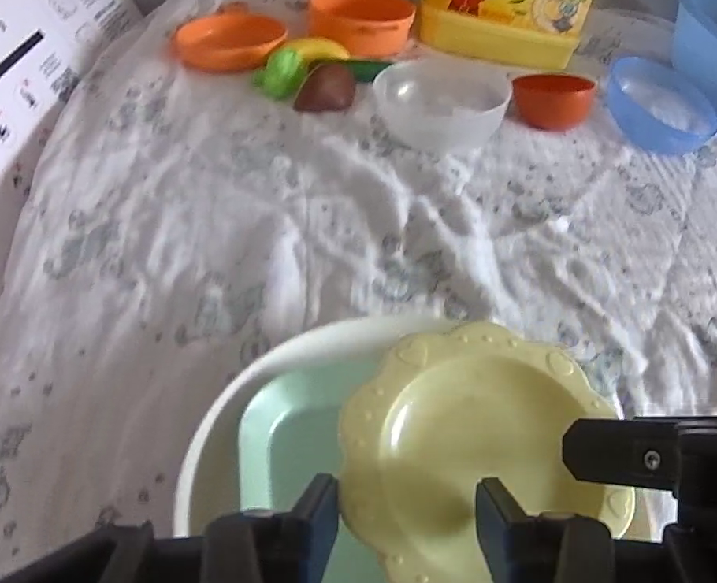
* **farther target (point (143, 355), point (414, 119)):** point (414, 119)
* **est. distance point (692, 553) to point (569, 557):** 2.1 centimetres
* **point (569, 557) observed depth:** 8.2 centimetres
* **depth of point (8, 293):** 28.8 centimetres
